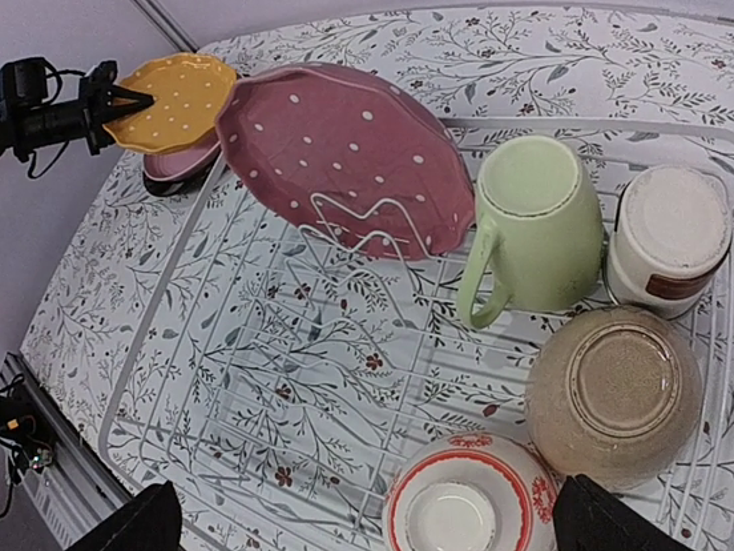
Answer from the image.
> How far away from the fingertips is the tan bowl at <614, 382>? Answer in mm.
roughly 163 millimeters
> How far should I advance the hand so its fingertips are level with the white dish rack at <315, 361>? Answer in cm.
roughly 25.4 centimeters
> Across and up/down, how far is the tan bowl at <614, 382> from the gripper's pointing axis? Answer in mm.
right by 126 millimeters, down by 44 millimeters
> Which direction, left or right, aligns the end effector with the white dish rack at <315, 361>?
left
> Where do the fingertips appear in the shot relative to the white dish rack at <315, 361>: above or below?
below
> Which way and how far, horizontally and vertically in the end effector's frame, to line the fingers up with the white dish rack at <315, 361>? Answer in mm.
left by 39 millimeters, down by 138 millimeters
